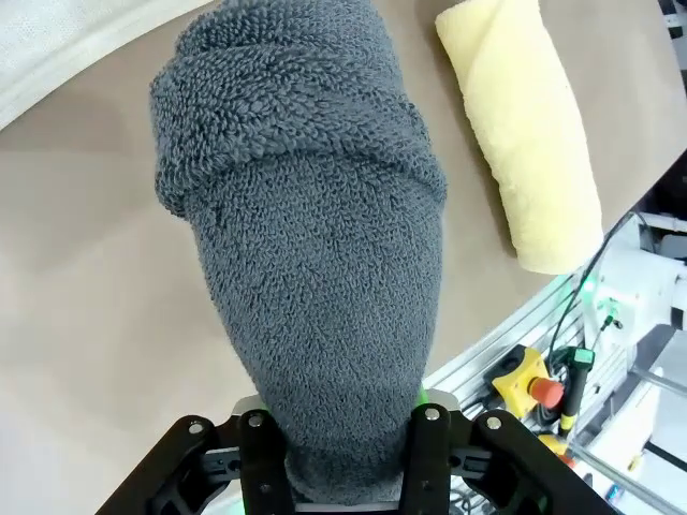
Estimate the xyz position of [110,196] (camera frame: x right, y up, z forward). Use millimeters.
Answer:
(-139, 40, 201)

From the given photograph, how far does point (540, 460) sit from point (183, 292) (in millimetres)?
212

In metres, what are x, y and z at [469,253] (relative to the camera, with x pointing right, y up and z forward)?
(0.102, 0.008, 0.301)

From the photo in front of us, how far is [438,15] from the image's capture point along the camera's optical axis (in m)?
0.233

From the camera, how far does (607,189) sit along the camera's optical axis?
1.189ft

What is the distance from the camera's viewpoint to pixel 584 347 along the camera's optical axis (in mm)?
618

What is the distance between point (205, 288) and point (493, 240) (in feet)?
0.745

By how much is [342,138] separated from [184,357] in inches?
8.16

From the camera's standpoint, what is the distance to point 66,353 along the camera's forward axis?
203mm

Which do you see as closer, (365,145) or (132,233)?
(365,145)

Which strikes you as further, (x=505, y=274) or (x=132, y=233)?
(x=505, y=274)

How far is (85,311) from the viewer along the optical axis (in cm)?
20.5

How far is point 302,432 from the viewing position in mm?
97

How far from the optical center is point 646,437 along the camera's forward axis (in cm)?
82.8

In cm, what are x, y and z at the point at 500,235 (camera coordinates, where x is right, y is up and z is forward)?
(13.4, 2.4, 31.1)

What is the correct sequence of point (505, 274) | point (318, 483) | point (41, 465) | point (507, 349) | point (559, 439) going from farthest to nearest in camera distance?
point (559, 439) > point (507, 349) > point (505, 274) > point (41, 465) > point (318, 483)

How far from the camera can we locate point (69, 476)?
0.693ft

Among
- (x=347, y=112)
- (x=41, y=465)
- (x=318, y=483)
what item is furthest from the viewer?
(x=41, y=465)

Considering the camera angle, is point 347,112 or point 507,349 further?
point 507,349

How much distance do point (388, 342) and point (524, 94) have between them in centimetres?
21.1

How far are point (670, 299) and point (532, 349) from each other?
0.259 metres

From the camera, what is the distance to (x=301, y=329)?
8.8 centimetres

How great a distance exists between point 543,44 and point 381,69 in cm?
20.8
